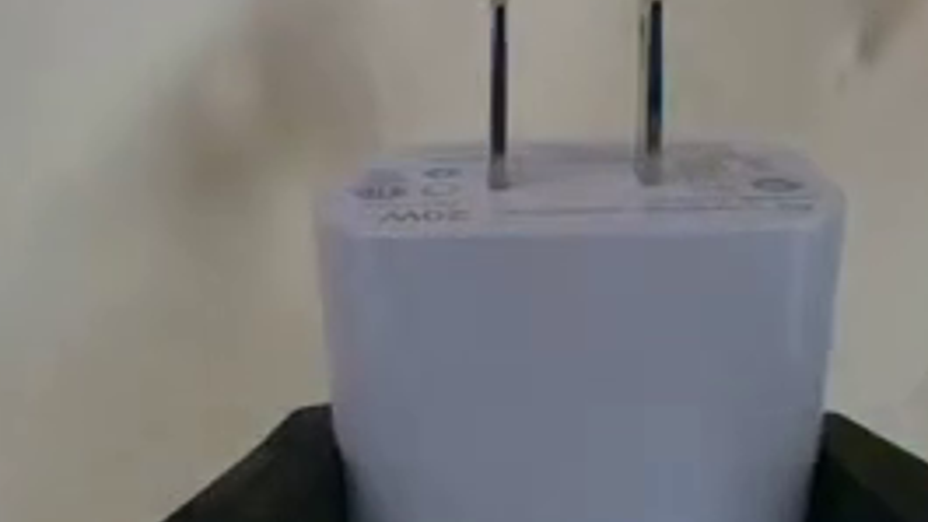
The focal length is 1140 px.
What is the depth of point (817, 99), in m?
0.223
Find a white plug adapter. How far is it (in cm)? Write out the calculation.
Pixel: (579, 411)
Edges: (327, 339), (831, 339)
Span in the image = 831 - 327 = 504 px
Actual span ~ 4.0 cm
Distance from the camera = focal length * actual span / span in the image = 1140 * 4.0 / 504 = 9.0 cm
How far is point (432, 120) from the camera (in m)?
0.208
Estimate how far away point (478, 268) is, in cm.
8.5
